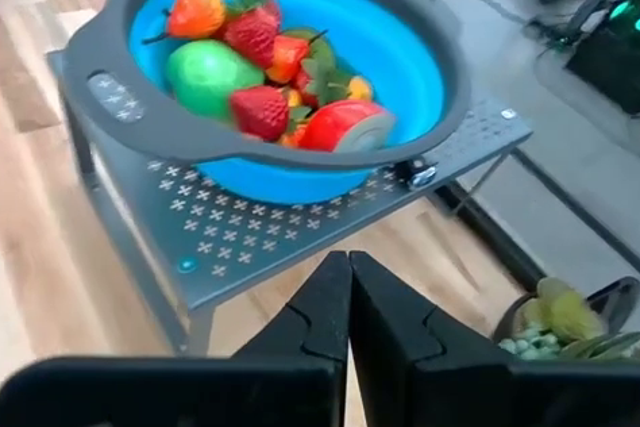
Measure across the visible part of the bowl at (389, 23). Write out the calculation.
True size ≈ 20.8 cm
Edges: (64, 76), (467, 76)
Apparent size = 467 − 64 = 403 px
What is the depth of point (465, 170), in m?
0.337
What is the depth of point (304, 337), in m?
0.064
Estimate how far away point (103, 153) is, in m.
0.266
